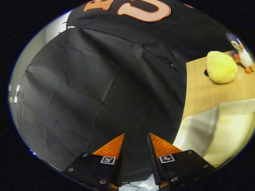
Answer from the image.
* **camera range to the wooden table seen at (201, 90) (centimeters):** 33.7
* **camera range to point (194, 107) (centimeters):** 34.2
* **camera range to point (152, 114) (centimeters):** 75.3
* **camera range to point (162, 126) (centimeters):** 77.5
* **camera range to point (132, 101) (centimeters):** 69.9
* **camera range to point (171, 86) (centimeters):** 81.8
